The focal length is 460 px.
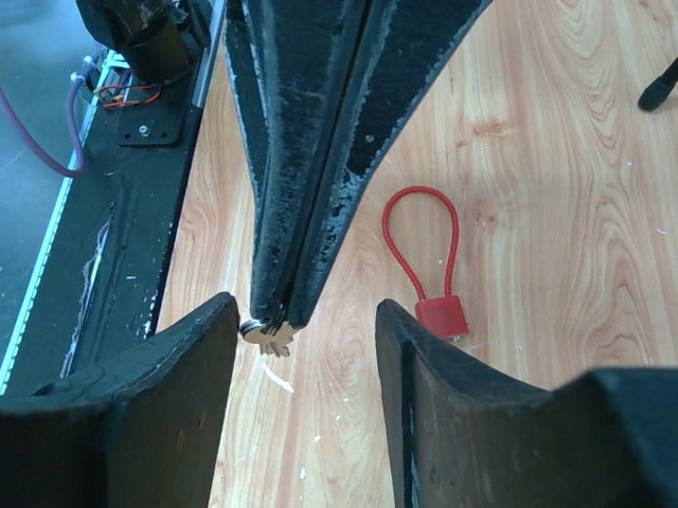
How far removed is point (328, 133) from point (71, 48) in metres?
0.590

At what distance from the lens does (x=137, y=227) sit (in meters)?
0.423

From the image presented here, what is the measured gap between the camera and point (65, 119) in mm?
482

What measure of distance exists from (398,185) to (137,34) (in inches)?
10.64

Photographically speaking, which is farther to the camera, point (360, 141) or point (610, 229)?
point (610, 229)

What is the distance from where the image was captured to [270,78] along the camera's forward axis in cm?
7.3

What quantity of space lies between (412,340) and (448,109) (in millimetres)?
378

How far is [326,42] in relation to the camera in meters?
0.071

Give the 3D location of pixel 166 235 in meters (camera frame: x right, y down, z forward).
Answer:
(-0.160, -0.017, 0.416)

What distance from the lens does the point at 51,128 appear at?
0.479 m

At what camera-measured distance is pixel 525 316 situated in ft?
1.163

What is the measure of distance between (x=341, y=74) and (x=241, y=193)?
1.194ft

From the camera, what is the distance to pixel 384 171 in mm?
416

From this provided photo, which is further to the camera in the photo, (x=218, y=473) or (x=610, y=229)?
(x=610, y=229)

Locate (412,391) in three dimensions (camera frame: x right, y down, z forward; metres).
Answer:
(0.013, 0.024, 0.080)

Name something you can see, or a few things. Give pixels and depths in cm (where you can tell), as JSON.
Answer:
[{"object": "red cable lock", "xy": [436, 312]}, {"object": "small silver key", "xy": [272, 337], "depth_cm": 10.7}]

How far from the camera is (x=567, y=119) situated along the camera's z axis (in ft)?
1.363
